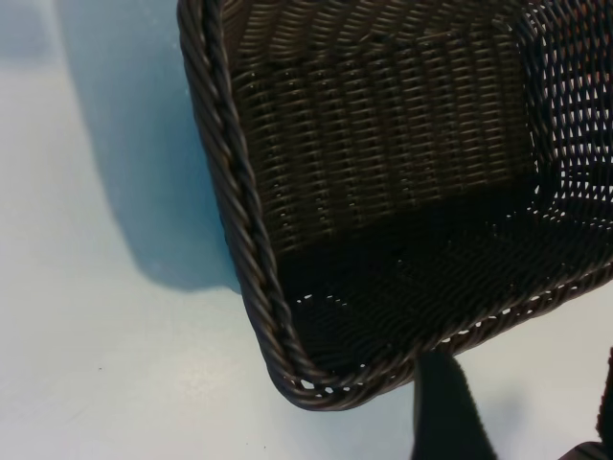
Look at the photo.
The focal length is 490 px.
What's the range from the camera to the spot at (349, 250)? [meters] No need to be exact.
0.32
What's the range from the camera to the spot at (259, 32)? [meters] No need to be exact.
0.25
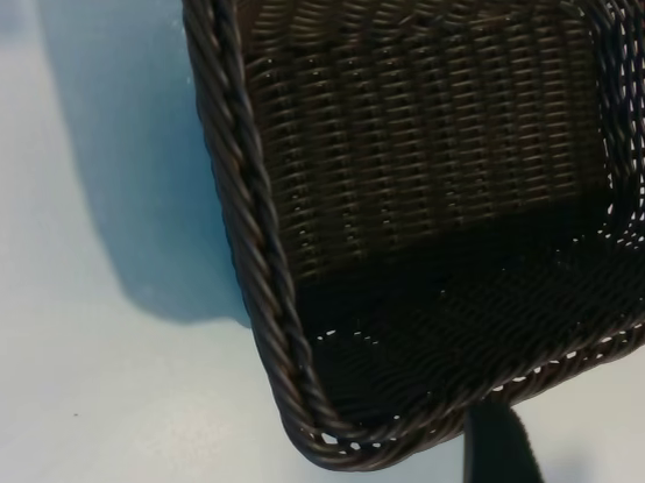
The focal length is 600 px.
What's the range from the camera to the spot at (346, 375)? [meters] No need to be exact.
0.26
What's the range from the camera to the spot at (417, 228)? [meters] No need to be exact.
0.32
